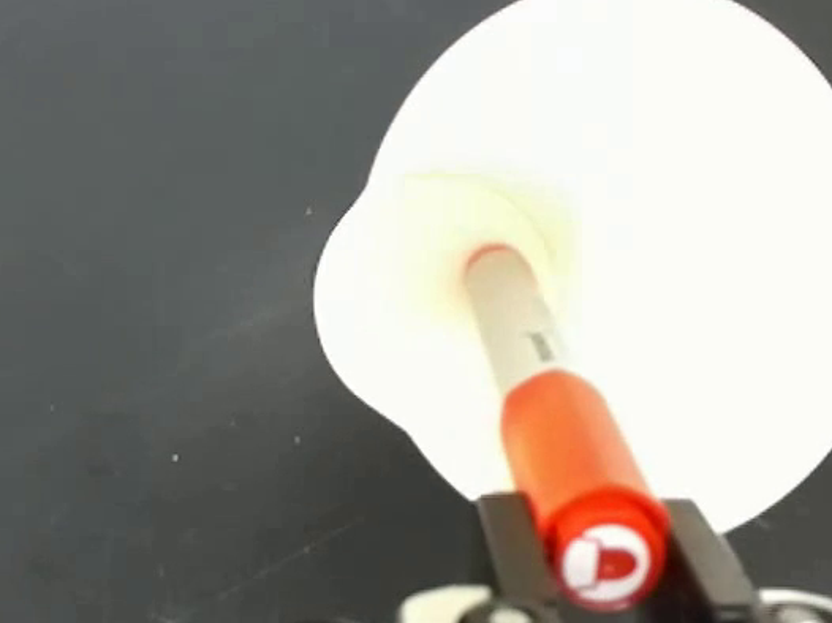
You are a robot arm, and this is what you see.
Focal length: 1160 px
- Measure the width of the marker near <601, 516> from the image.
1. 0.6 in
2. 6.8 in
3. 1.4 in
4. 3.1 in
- 1
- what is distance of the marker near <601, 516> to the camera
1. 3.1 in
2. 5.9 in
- 2
